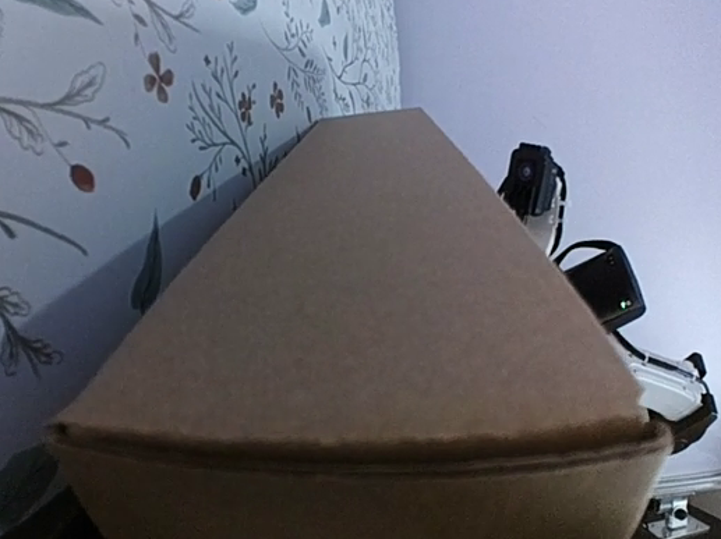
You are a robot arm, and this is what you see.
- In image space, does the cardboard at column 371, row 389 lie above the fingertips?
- yes
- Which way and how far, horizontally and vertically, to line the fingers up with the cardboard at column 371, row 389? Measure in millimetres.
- 5 millimetres right, then 49 millimetres up
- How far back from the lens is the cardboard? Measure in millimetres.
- 52 millimetres
